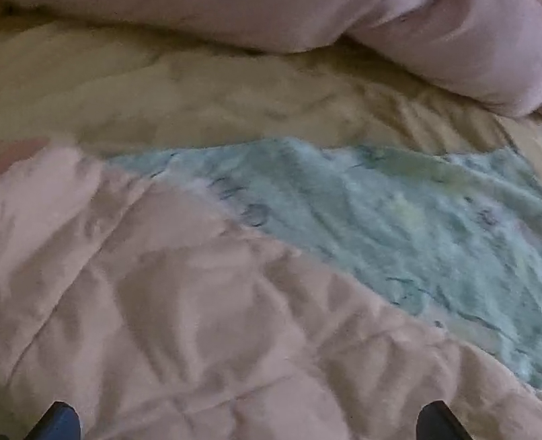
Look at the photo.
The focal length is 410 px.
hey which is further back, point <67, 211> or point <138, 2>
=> Point <138, 2>
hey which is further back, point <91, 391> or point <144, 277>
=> Point <144, 277>
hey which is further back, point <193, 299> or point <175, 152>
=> Point <175, 152>
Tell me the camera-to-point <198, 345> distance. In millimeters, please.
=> 167 millimetres
